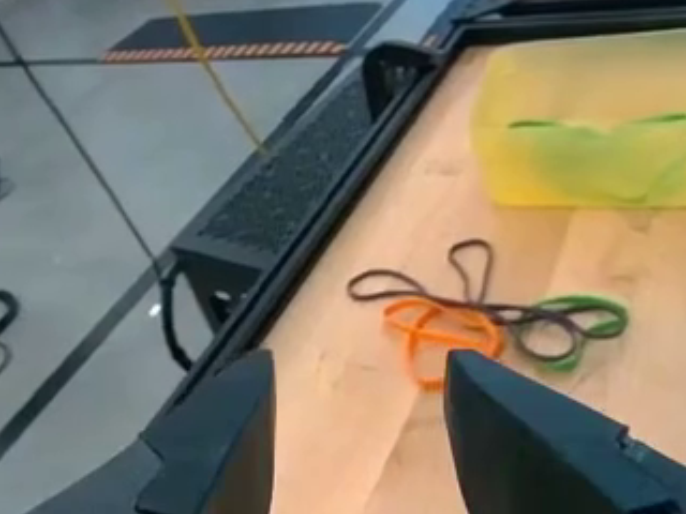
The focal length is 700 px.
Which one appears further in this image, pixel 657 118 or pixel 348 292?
pixel 657 118

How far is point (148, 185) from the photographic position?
7.961 ft

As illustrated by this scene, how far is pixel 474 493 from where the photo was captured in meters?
0.095

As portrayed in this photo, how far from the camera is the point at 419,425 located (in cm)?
37.3

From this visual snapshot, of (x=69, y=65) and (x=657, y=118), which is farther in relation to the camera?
(x=69, y=65)

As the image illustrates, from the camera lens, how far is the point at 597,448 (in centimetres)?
7.3

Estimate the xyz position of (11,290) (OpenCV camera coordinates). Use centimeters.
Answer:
(-104.6, 10.5, 212.1)

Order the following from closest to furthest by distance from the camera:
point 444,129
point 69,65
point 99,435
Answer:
point 444,129
point 99,435
point 69,65

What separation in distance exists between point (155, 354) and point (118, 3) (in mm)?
3171

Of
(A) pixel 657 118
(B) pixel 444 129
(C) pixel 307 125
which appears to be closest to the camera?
(A) pixel 657 118

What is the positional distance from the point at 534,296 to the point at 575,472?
1.216ft

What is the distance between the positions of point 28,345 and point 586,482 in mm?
2047

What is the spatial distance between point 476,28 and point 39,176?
241.1 cm

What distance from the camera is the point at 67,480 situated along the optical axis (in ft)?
4.874

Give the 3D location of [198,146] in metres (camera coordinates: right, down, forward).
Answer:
(-0.539, -0.407, 2.551)

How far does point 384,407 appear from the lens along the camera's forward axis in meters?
0.386

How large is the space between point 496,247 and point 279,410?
182 mm

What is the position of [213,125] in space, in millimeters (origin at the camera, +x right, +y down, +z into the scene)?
(-504, -507, 2664)

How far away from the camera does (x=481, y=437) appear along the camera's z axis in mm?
91

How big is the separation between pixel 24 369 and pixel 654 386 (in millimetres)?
1795

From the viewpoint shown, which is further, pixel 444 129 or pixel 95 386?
pixel 95 386

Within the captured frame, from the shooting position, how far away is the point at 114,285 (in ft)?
6.607

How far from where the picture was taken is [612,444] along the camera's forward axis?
2.92 inches
